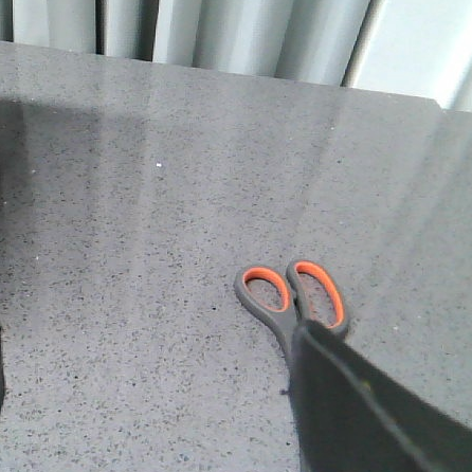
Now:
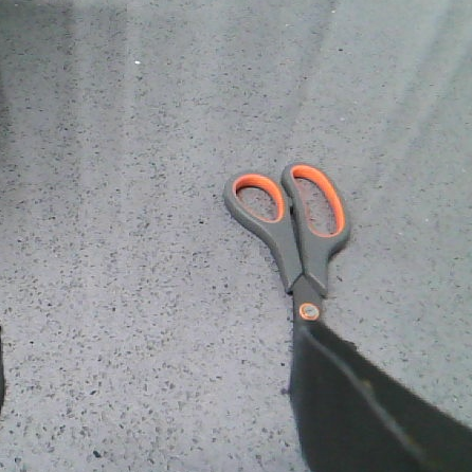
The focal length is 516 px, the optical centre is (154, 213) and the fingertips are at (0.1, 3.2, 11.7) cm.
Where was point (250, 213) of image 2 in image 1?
[258, 302]
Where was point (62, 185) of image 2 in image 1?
[91, 269]
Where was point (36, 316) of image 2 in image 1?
[64, 387]
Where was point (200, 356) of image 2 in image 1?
[212, 432]
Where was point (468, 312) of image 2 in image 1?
[458, 404]
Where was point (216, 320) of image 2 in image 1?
[227, 399]
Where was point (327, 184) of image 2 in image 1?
[327, 280]
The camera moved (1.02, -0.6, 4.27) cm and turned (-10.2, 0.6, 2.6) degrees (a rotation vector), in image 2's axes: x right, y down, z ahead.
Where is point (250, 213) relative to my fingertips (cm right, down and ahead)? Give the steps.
Same point in image 1: (258, 302)
Lens distortion: small
Corrected for the turn = (258, 302) rotated by (10.2, -0.6, -2.6) degrees = (253, 205)
Shift in y = 205 - 213 = -8 px, too small to triangulate
Depth by eye ≈ 32.7 cm
Right of the camera = (x - centre x) * depth / focal length = (250 - 154) * 32.7 / 516 = 6.1 cm
Down from the camera = (y - centre y) * depth / focal length = (213 - 213) * 32.7 / 516 = 0.0 cm
Offset = (right, down, depth) - fingertips = (6.1, 0.0, 32.7) - (0.1, 3.2, 11.7) = (6.0, -3.2, 21.0) cm
If I closed now, would that point be between the fingertips? no
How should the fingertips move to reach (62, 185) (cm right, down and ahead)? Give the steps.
Same point in image 1: (91, 269)
Lens distortion: small
Corrected for the turn = (91, 269) rotated by (10.2, -0.6, -2.6) degrees = (86, 180)
Shift in x = 86 - 62 = 24 px
Pixels from centre = 86 - 154 = -68 px
Depth = (focal length * move right - pixels from centre * move ahead) / shift = (516 * 1.02 - (-68) * 4.27) / 24 = (526.32 - (-290.36)) / 24 = 816.68 / 24 = 34.0 cm
Right of the camera = (x - centre x) * depth / focal length = (62 - 154) * 34.0 / 516 = -6.1 cm
Down from the camera = (y - centre y) * depth / focal length = (185 - 213) * 34.0 / 516 = -1.8 cm
Offset = (right, down, depth) - fingertips = (-6.1, -1.8, 34.0) - (0.1, 3.2, 11.7) = (-6.2, -5.0, 22.3) cm
If I closed now, would that point be between the fingertips? no
